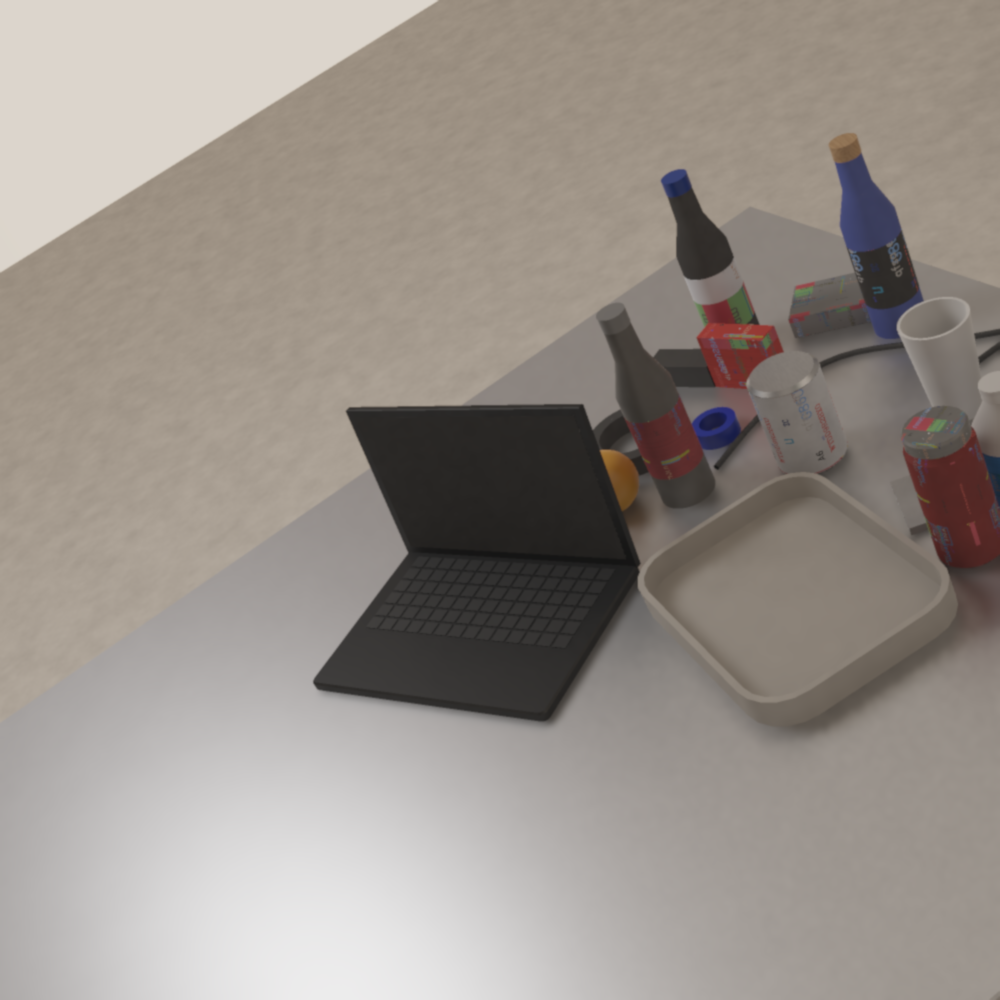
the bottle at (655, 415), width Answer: Maybe 6 cm.
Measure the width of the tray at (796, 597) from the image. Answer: Close to 22 cm.
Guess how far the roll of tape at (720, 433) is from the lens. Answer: I'd say 169 cm.
